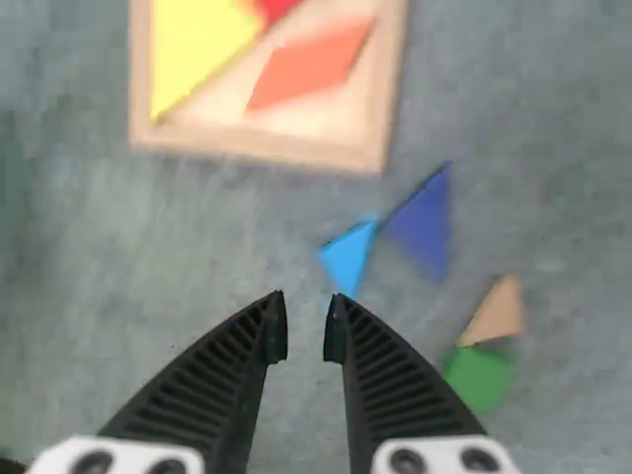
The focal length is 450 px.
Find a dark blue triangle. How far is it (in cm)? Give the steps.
Position in the image: (424, 225)
Edges: (386, 222), (448, 222)
Span in the image = 448 - 386 = 62 px
True span: about 3.2 cm
Depth = focal length * true span / span in the image = 450 * 3.2 / 62 = 23.2 cm
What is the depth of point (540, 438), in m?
0.27
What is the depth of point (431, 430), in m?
0.08
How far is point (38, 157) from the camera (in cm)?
23.3
